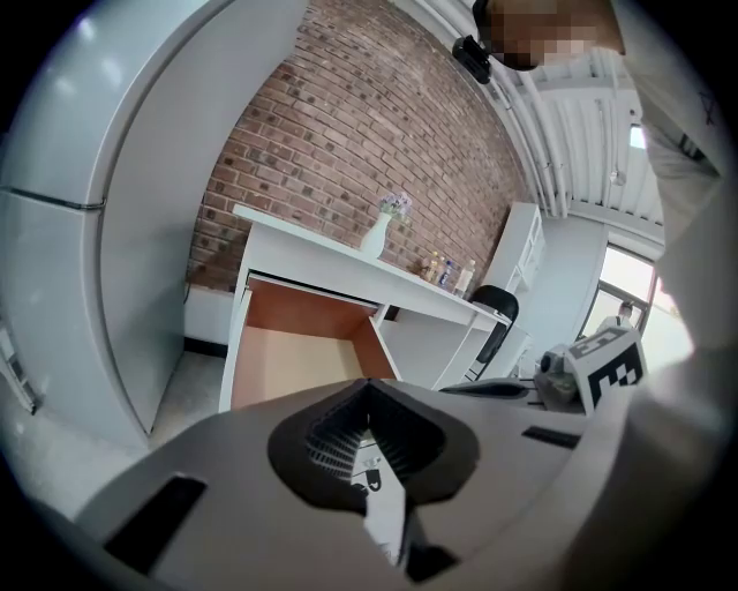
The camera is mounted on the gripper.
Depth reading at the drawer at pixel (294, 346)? Approx. 14.4 inches
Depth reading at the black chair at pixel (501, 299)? Approx. 51.8 inches
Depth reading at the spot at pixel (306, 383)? Approx. 12.5 inches
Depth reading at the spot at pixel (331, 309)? Approx. 15.0 inches
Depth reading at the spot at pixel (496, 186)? Approx. 50.0 inches
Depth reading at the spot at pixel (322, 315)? Approx. 15.0 inches
